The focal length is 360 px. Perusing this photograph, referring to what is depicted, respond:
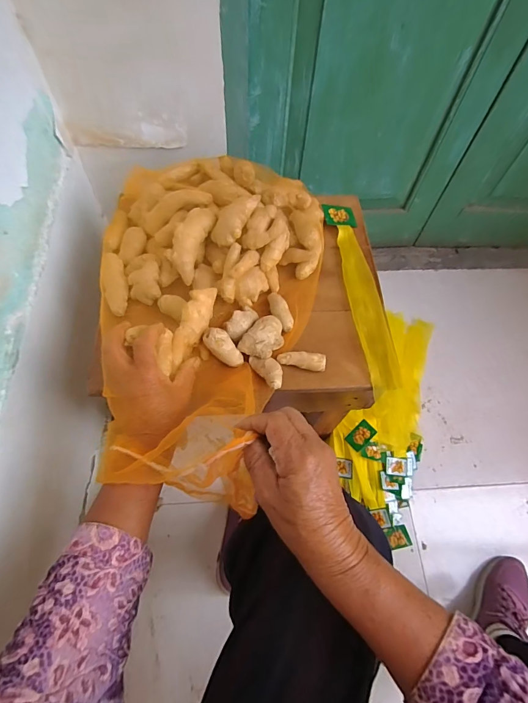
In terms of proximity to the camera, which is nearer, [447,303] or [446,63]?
[446,63]

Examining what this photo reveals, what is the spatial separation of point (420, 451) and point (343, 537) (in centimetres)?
70.3

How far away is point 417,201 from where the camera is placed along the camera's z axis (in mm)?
1111

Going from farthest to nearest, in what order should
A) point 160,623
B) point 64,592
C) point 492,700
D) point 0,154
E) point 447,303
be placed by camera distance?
1. point 447,303
2. point 160,623
3. point 0,154
4. point 64,592
5. point 492,700

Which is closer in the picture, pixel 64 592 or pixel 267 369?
pixel 64 592

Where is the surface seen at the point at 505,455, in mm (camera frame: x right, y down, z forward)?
(617, 266, 931)

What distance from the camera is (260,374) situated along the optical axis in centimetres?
46.8

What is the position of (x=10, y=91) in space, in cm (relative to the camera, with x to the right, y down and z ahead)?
(-33.2, -34.2, 47.8)

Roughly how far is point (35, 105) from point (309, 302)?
0.50 m

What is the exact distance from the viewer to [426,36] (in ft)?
2.38

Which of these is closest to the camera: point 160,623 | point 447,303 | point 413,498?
point 160,623

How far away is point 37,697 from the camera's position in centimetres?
25.5

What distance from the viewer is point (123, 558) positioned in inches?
12.73

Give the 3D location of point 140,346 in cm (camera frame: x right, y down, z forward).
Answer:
(-13.1, -0.5, 38.5)

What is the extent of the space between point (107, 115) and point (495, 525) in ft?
3.83

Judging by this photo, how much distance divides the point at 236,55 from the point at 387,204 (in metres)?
0.62

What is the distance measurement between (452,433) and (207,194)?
32.28 inches

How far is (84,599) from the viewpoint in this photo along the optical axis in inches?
11.72

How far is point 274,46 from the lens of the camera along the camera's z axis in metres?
0.69

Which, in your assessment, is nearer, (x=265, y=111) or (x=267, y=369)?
(x=267, y=369)

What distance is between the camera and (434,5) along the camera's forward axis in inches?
27.11

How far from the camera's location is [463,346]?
1.07 meters

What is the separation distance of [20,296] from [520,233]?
5.074 ft
